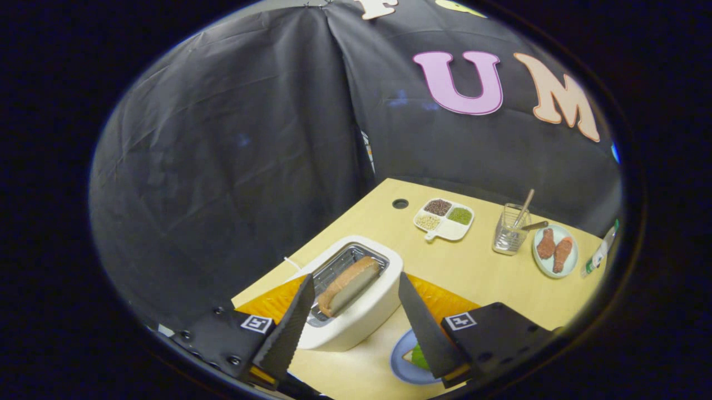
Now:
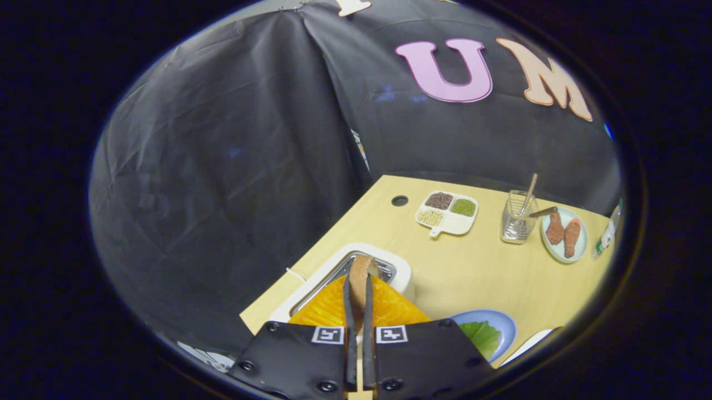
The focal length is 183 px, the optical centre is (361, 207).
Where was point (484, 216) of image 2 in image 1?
[479, 226]
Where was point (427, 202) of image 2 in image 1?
[426, 207]
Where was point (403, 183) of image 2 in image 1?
[405, 188]
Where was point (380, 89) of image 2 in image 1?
[394, 94]
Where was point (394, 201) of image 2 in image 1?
[394, 203]
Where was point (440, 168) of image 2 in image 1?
[443, 175]
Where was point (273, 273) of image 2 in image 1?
[270, 261]
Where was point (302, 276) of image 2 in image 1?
[298, 264]
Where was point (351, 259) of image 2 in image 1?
[349, 249]
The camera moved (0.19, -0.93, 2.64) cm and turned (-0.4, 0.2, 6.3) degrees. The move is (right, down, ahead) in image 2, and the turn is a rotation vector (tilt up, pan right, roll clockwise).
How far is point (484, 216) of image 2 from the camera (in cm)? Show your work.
Match in image 1: (479, 226)
Lens distortion: too large to triangulate
Estimated depth ≈ 41.5 cm
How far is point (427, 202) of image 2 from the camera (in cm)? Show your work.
Match in image 1: (426, 207)
Lens distortion: small
With the camera's turn undone = (426, 207) rotated by (0.4, -0.2, -6.3) degrees = (425, 199)
Shift in y = 199 − 202 = -3 px, too small to triangulate
Estimated depth ≈ 50.9 cm
